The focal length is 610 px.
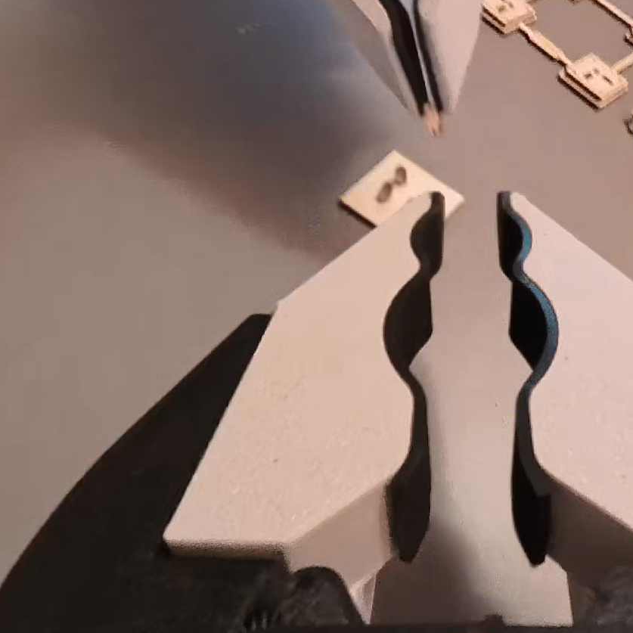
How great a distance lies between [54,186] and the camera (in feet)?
0.69

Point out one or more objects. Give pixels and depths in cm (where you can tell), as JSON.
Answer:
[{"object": "small flat wooden plate", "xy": [398, 184]}, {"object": "grey table", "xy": [60, 234], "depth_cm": 20.3}]

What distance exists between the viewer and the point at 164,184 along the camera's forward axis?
0.21 metres

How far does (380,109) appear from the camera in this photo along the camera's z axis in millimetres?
236

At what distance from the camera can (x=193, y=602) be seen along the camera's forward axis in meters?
0.07

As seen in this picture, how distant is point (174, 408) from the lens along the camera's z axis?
3.42 inches

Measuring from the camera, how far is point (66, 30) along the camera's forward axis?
0.24m
